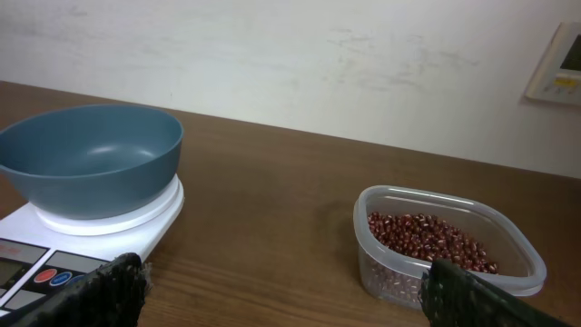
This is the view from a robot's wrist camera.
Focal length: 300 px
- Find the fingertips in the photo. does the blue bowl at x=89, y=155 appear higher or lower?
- higher
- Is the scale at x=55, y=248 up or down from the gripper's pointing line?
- down
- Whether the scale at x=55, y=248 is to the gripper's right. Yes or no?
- no
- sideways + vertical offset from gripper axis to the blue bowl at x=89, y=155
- 25.0 cm to the left, 7.2 cm down
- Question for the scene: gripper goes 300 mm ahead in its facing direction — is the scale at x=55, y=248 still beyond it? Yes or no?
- no
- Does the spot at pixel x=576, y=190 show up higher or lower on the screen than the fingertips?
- higher
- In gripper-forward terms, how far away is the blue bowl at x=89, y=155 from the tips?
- 26.3 cm
